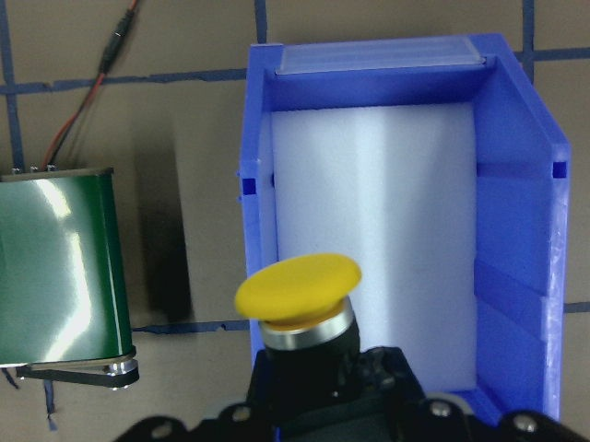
**Find the real distance, not the image one, between the white foam @ <375, 181> and the yellow button @ <296, 290>. Answer in inches. Leave out the unit.**
9.8

**Which is further into the scene, the white foam or the yellow button?**
white foam

**What is the maximum extent of the yellow button (inches)? Leave out the unit.**
1.7

